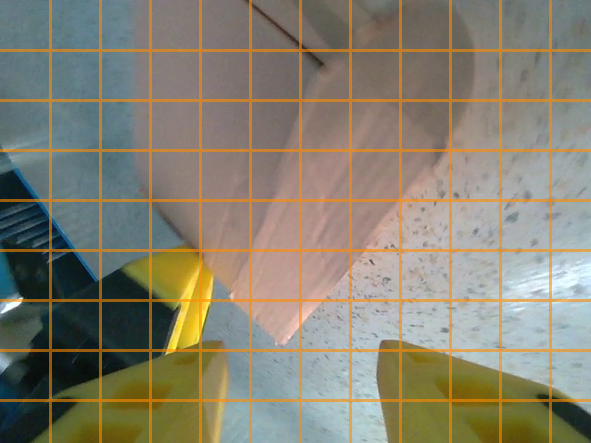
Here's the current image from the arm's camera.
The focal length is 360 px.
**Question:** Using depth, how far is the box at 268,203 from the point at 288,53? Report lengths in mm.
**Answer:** About 59 millimetres.

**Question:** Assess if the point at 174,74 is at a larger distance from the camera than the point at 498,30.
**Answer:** Yes.

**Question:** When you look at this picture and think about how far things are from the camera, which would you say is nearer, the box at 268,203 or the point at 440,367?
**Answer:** The point at 440,367.

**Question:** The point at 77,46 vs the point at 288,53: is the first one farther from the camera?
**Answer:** Yes.

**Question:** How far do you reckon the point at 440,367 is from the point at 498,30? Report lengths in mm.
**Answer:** About 100 millimetres.

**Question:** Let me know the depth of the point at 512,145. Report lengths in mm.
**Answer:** About 120 millimetres.

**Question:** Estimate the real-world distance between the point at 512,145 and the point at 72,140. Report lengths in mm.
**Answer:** About 411 millimetres.

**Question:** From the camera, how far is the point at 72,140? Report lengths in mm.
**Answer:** About 381 millimetres.

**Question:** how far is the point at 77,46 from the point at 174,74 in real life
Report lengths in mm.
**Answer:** About 190 millimetres.

